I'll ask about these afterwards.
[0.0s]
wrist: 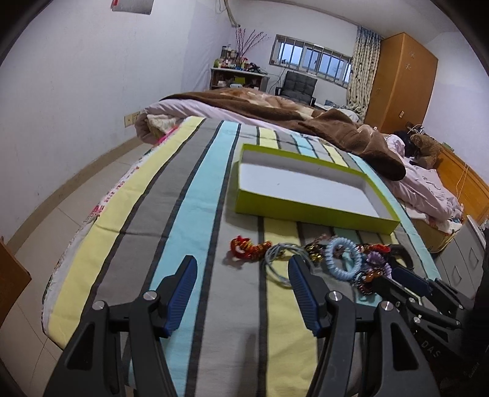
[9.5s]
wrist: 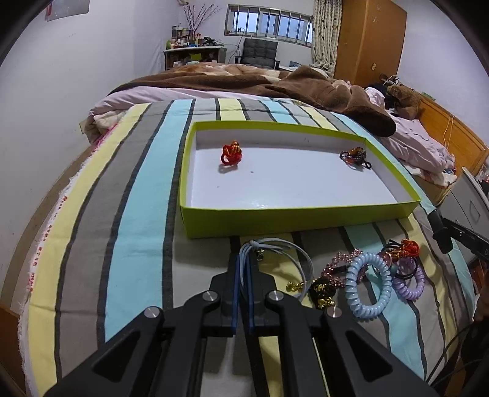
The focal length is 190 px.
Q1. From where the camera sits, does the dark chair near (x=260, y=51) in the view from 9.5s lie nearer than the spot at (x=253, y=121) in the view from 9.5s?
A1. Nope

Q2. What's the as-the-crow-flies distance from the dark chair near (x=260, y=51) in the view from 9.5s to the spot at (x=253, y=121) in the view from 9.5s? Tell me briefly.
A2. Just about 98.3 inches.

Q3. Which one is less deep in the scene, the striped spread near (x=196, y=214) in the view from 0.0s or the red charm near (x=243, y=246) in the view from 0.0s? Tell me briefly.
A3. The red charm, by the look of it.

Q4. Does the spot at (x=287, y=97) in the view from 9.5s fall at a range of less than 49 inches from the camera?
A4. Yep

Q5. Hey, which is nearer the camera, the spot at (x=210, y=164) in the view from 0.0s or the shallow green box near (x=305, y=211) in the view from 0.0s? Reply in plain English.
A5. The shallow green box near (x=305, y=211) in the view from 0.0s, it seems.

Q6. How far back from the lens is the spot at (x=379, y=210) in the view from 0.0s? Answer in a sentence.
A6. That's 11.4 inches.

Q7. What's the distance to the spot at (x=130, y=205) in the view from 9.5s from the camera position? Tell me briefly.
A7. Around 6.1 inches.

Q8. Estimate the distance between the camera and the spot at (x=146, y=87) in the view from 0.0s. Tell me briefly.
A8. Depth: 45.6 inches.

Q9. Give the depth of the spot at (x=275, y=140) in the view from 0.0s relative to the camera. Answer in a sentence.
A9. The spot at (x=275, y=140) in the view from 0.0s sits about 17.8 inches away.

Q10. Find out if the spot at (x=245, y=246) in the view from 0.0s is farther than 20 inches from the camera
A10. Nope

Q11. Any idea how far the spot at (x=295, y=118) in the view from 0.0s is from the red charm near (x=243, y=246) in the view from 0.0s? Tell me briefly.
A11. Around 34.6 inches, point to point.

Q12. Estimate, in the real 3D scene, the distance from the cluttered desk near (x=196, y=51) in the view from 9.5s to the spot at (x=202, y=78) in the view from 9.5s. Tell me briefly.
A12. ~77.5 inches

